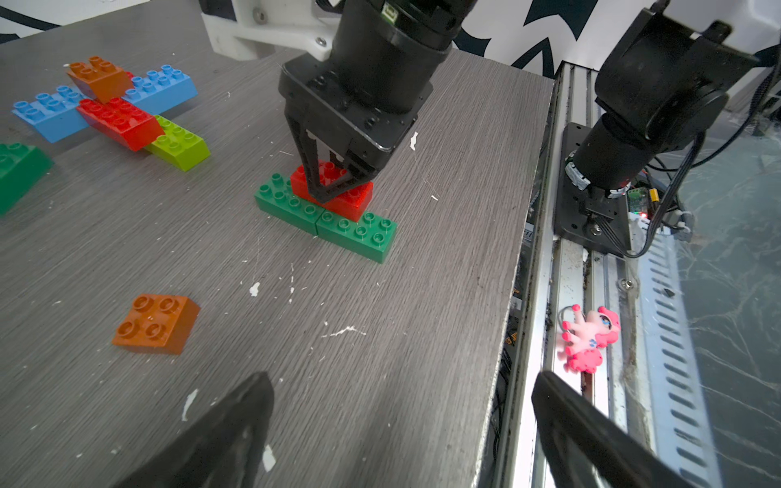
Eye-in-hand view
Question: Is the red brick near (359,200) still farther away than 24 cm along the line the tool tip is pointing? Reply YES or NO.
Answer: NO.

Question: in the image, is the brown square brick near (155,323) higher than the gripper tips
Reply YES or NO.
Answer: YES.

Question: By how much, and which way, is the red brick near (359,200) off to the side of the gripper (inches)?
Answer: 1.3 in to the left.

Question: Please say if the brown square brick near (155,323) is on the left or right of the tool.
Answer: Left.

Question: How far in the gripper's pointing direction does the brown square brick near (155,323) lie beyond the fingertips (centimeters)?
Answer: Approx. 6.8 cm.

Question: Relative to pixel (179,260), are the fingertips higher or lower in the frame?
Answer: Lower.

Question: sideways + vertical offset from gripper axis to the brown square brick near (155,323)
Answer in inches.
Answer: 6.1 in to the left, 1.5 in down.

